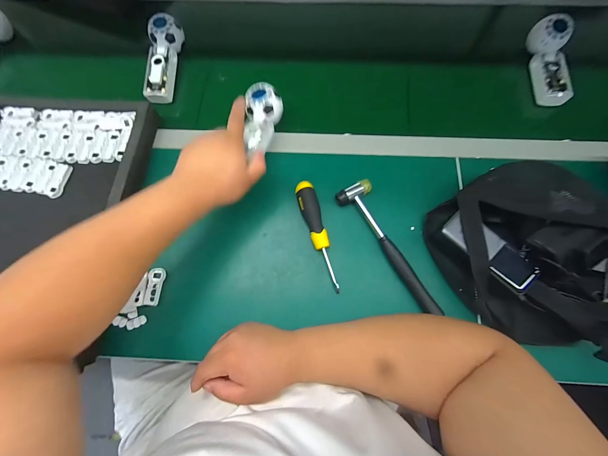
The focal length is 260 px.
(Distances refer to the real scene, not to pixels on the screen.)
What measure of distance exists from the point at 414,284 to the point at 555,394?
177mm

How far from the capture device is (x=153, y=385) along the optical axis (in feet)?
1.641

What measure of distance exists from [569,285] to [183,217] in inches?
19.28

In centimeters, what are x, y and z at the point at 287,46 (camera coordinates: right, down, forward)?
(-4.5, -50.0, 72.8)

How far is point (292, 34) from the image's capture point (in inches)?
27.96

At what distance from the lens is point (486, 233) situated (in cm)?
36.4

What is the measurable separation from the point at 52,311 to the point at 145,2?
2.359ft

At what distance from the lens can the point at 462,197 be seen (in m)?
0.382

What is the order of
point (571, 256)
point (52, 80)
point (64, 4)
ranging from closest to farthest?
1. point (571, 256)
2. point (64, 4)
3. point (52, 80)

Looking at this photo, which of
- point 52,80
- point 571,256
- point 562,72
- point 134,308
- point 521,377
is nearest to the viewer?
point 521,377

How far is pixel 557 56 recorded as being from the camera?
0.496 m

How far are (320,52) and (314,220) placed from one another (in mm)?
560

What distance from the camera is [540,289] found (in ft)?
1.176

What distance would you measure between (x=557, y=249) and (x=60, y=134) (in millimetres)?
768

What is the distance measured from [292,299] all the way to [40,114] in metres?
0.536

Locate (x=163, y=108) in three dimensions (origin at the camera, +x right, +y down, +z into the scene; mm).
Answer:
(-276, -236, 521)

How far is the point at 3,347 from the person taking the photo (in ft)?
0.685

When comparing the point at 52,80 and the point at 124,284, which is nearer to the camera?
the point at 124,284

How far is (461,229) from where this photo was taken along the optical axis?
377 mm

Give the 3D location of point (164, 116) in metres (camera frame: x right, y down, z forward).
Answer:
(-0.277, -0.222, 0.528)

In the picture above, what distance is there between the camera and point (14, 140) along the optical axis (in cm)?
44.0

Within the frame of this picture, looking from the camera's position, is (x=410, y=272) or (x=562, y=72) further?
(x=562, y=72)
